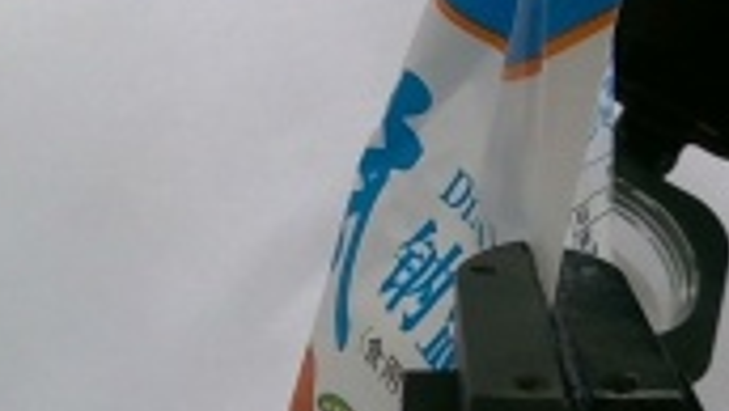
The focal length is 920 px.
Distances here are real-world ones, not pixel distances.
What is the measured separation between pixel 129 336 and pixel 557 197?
0.210 meters

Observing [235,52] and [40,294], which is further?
[235,52]

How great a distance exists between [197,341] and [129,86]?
108mm

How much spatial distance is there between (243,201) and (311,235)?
0.027 m

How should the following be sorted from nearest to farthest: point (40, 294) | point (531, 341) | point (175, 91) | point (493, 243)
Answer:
1. point (531, 341)
2. point (493, 243)
3. point (40, 294)
4. point (175, 91)

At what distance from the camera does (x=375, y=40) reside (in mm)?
407

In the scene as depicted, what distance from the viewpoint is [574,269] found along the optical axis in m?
0.120

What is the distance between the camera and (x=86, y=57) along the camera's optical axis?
1.173 ft

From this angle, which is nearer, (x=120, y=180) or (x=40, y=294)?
(x=40, y=294)

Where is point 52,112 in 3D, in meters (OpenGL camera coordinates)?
(-0.108, 0.032, -0.338)

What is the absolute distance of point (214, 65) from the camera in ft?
1.222

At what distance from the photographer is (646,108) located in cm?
27.8

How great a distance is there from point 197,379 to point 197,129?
0.338 ft

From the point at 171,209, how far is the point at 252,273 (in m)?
0.036

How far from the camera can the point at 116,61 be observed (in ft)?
1.182

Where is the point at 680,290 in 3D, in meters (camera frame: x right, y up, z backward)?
(0.093, -0.025, -0.262)

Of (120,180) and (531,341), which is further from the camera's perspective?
(120,180)

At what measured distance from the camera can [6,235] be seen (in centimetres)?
30.3

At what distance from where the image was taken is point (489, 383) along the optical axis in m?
0.081

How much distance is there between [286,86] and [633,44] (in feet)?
0.499

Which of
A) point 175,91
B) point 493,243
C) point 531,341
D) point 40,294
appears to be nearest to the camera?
point 531,341

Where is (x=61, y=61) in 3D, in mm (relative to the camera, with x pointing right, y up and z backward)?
(-109, 51, -353)

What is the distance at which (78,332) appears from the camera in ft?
0.947
